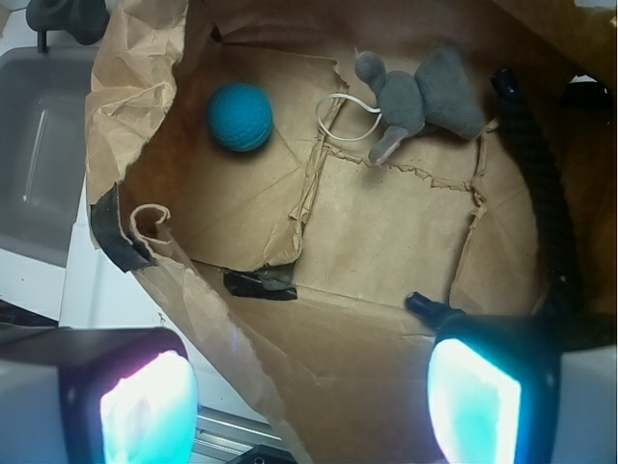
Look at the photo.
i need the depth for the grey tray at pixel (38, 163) Close to 327 mm.
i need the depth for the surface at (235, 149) Close to 199 mm.
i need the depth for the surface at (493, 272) Close to 202 mm.
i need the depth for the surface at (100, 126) Close to 109 mm.
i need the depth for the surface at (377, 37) Close to 201 mm.
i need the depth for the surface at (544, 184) Close to 187 mm.
